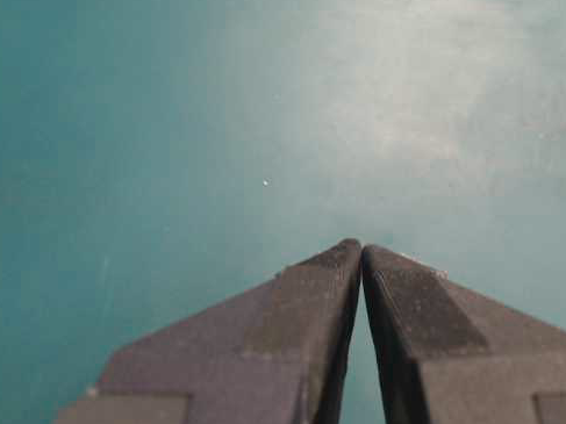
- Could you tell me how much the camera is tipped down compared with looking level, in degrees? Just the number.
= 55
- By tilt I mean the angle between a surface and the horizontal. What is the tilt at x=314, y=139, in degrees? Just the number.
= 0
